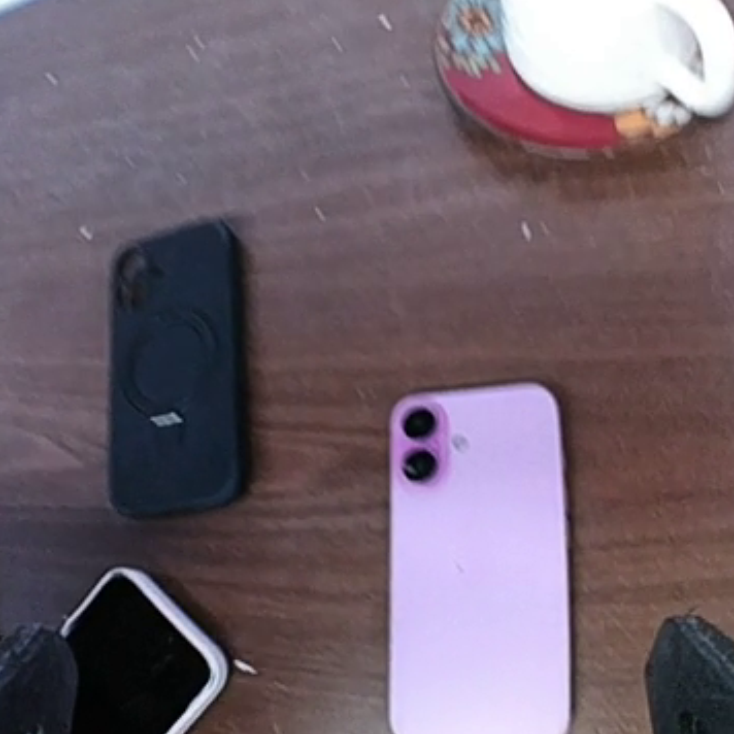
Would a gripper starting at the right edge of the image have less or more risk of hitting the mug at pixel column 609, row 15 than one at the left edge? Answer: more
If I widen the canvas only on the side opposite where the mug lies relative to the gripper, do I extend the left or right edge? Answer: left
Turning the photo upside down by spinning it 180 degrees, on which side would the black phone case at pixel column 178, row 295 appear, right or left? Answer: right
